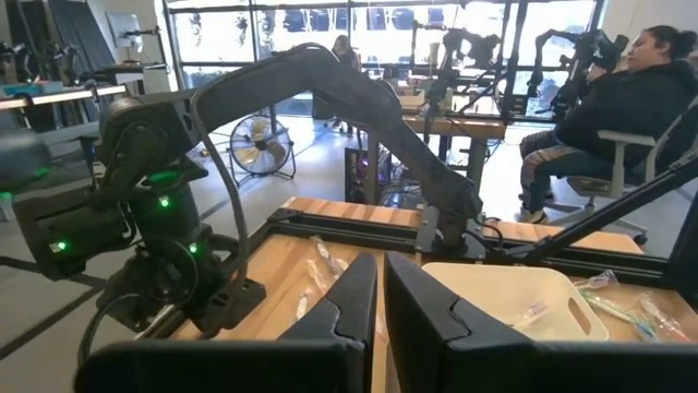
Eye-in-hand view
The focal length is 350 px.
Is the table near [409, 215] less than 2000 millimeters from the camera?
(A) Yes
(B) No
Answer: (A) Yes
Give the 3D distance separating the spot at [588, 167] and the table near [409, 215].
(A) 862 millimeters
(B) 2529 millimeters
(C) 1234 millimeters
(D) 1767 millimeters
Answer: (D) 1767 millimeters
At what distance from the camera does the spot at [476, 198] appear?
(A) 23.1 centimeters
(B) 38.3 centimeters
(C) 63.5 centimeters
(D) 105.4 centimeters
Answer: (C) 63.5 centimeters
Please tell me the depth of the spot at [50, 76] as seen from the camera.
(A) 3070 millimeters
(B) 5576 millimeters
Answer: (A) 3070 millimeters
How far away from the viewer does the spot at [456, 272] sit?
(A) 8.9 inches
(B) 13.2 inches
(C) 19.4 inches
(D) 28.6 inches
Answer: (C) 19.4 inches
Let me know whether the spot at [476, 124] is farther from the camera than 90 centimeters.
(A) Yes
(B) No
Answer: (A) Yes
